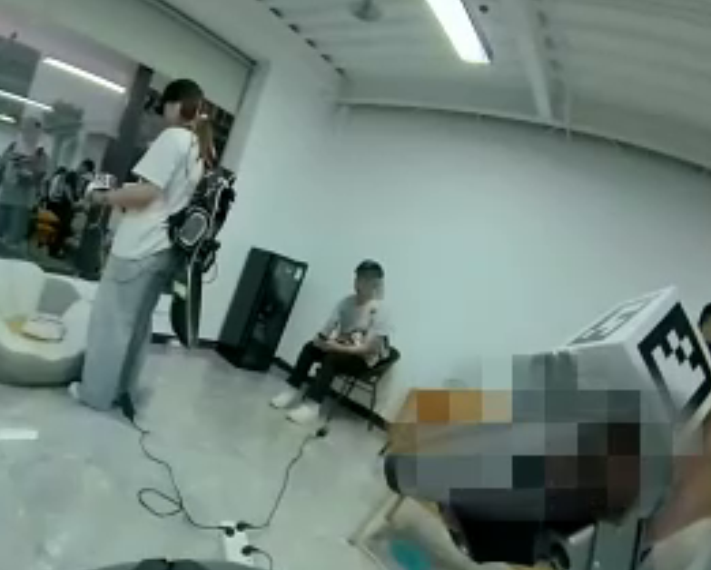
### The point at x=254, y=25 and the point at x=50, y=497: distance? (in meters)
Roughly 3.62 meters.

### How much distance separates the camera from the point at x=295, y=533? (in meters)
Roughly 1.47 meters.

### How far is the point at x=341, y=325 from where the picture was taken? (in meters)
Roughly 3.25 meters.

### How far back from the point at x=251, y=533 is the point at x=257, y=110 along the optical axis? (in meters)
Roughly 2.11 meters.

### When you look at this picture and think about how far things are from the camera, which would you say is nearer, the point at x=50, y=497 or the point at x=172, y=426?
The point at x=50, y=497.

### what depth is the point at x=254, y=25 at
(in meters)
Roughly 3.21 meters.

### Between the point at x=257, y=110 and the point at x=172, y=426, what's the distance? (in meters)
Roughly 2.73 meters.

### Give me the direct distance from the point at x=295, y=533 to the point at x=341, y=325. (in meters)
Roughly 1.89 meters.

